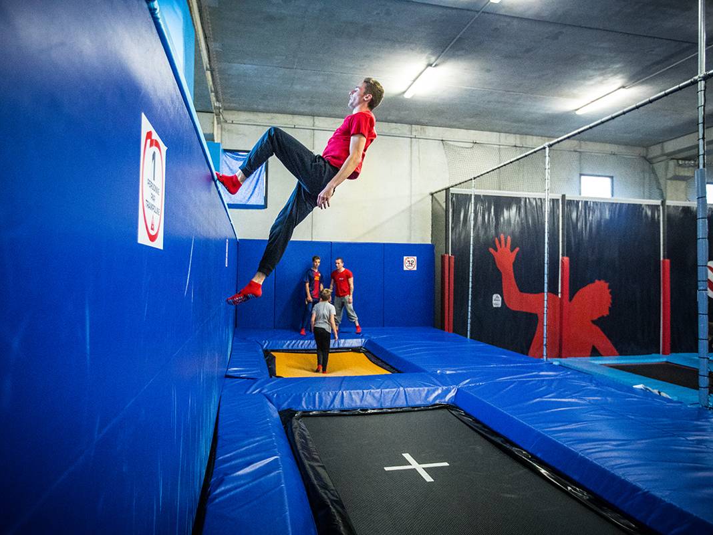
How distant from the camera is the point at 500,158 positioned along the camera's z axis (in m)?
9.17

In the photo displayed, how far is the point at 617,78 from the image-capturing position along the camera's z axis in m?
6.75

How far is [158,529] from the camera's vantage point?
0.89 m

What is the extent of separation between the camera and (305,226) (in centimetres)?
808

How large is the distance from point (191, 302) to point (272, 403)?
2.02m

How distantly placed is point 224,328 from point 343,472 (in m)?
1.76

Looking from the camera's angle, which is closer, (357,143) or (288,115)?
(357,143)

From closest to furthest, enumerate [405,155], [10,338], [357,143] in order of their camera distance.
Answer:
[10,338]
[357,143]
[405,155]

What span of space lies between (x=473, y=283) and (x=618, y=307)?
2.53 m

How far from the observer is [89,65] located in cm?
46

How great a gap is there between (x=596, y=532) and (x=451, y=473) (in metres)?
0.74

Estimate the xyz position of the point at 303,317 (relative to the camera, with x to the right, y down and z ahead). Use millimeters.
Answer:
(-937, 867, 7218)

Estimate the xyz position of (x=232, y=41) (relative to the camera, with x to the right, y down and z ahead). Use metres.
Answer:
(-1.68, -3.06, 5.59)

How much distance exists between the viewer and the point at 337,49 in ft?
19.0

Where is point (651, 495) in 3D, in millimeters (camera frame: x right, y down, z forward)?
(1266, 982, 1819)

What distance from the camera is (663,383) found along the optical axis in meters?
4.05

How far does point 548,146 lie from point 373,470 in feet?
12.5

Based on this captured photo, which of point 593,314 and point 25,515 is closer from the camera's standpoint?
point 25,515

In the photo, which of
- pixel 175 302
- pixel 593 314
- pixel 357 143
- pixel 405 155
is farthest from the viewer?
pixel 405 155

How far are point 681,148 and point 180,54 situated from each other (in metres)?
10.5

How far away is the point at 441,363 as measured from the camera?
171 inches

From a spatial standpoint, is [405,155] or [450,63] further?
[405,155]

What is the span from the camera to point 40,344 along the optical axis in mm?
368
